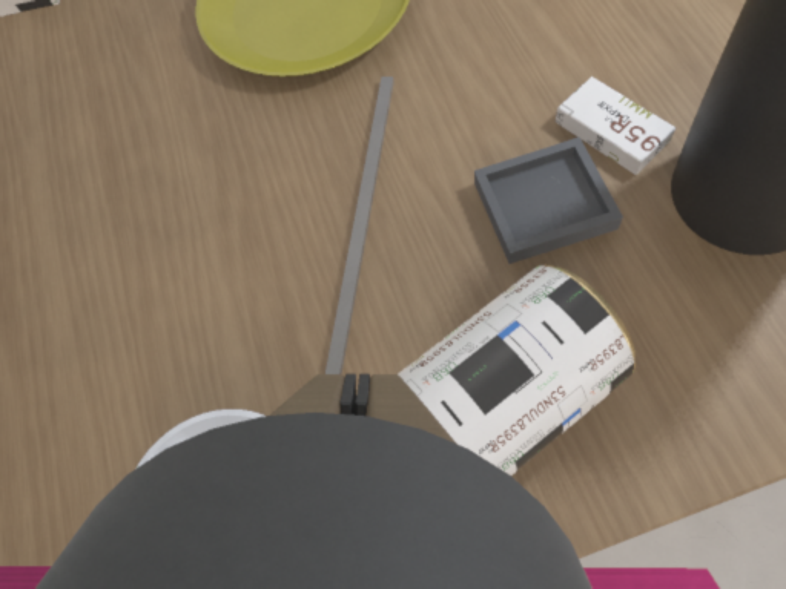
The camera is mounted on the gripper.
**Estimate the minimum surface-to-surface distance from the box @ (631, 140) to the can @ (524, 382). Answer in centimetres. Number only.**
11.3

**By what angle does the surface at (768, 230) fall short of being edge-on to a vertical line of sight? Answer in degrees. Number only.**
2

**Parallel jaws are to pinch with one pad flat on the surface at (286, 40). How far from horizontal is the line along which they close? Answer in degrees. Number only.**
90

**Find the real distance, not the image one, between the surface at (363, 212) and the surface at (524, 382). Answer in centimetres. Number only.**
17.8

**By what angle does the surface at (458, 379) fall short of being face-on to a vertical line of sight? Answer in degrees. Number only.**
12

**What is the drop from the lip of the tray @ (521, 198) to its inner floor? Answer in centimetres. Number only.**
0.9

